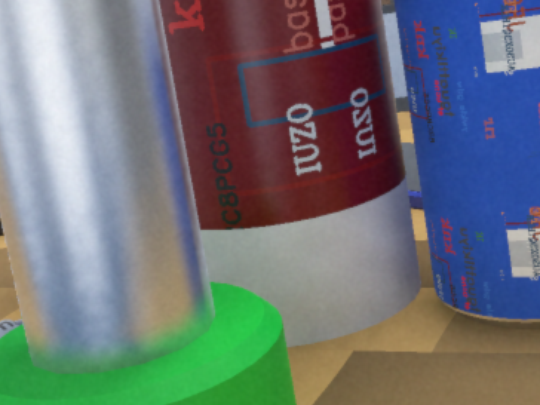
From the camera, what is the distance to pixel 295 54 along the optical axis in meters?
0.31

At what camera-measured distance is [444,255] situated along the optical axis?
0.33 meters

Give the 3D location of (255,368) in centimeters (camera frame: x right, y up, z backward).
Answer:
(-0.3, -3.9, -24.7)

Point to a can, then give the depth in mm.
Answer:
(533,132), 293 mm

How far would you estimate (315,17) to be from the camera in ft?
1.02

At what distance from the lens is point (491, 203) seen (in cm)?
30.4

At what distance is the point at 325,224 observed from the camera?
0.33m

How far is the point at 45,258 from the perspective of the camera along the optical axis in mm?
242

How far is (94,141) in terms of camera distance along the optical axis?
0.766ft

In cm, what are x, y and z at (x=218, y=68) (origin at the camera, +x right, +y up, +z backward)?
(-1.5, 4.0, -31.3)

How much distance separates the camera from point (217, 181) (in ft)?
1.06
